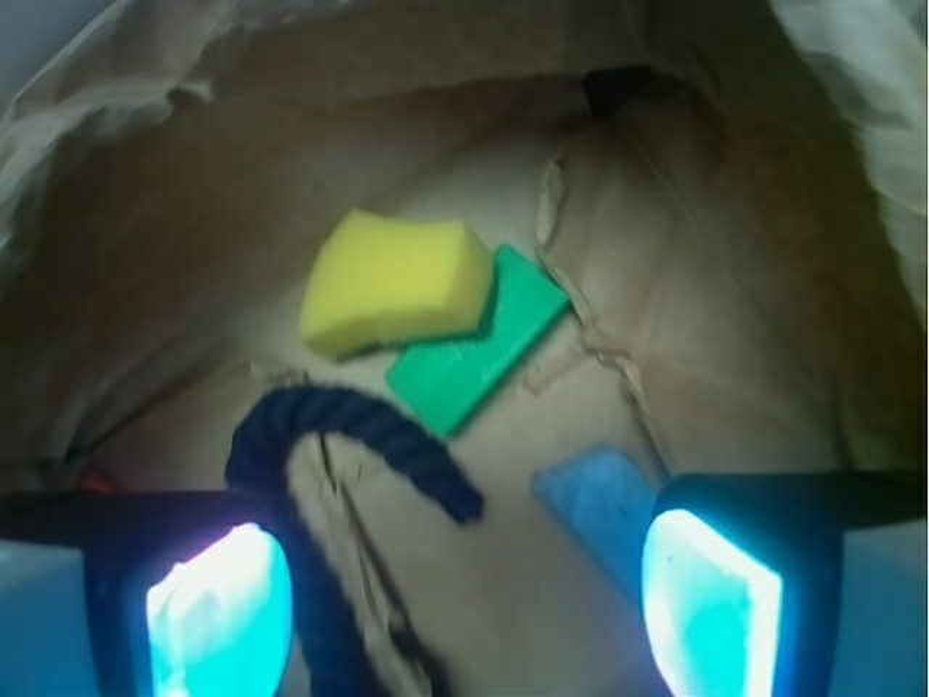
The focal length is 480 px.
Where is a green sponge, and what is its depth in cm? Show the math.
Location: (443, 378)
Opposite edges: (413, 410), (538, 272)
Size in pixels = sqrt((538 - 413)**2 + (410 - 272)**2) = 186 px
Actual size ~ 5.9 cm
Depth = focal length * actual size / size in pixels = 480 * 5.9 / 186 = 15.2 cm
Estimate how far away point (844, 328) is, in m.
0.14
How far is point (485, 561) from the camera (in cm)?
16.1
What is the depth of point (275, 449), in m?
0.16
